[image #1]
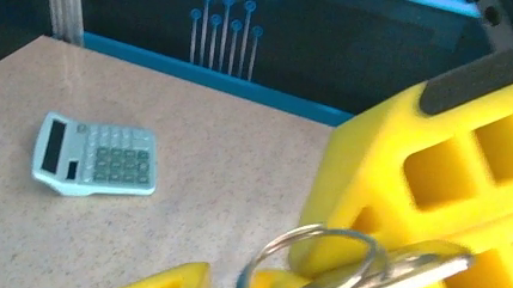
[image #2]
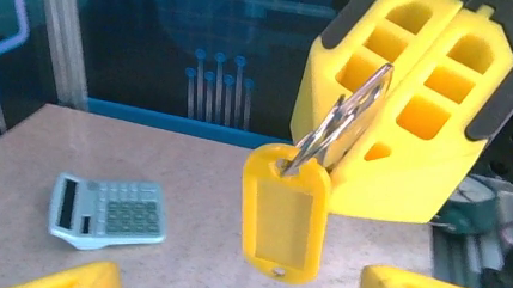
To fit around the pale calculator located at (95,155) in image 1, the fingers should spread 146 millimetres.
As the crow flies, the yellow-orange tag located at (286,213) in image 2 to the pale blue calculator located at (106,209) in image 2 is 546 millimetres.
